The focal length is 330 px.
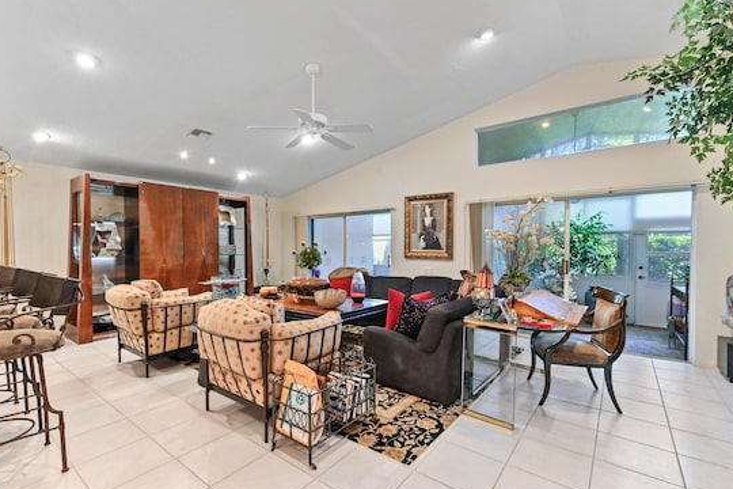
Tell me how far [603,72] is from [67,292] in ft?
20.4

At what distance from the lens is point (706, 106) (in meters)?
1.30

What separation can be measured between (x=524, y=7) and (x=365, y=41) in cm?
154

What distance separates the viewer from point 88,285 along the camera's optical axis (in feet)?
14.8

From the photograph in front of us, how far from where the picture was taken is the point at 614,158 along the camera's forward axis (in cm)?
450

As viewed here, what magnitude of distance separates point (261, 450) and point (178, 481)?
50 centimetres

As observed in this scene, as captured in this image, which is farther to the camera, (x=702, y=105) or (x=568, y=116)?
(x=568, y=116)

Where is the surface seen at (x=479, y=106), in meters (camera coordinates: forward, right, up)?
(5.41, 1.78, 2.18)

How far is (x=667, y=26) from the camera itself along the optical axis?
367 cm

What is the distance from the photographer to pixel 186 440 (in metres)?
2.26

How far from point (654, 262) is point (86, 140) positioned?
8.72 metres

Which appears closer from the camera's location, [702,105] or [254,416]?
[702,105]

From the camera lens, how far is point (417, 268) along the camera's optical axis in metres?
6.15

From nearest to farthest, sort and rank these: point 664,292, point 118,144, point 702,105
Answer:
point 702,105, point 118,144, point 664,292

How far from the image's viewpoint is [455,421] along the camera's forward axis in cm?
262

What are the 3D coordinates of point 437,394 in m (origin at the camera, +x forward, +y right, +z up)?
(2.86, 0.61, -1.30)

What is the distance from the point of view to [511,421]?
2.61 meters

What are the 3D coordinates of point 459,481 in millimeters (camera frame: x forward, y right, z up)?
(1953, 544, -1407)

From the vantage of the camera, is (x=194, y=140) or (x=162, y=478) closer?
(x=162, y=478)

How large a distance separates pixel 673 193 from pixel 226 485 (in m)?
5.96

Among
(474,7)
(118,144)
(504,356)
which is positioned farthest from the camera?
(118,144)

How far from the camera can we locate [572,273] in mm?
5188

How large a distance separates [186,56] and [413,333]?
134 inches
